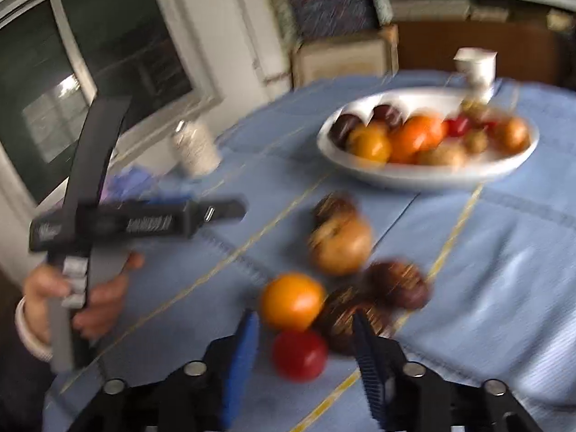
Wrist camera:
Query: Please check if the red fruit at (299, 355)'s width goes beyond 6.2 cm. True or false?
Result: false
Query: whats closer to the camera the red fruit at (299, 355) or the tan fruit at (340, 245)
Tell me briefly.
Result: Pretty sure it's the red fruit.
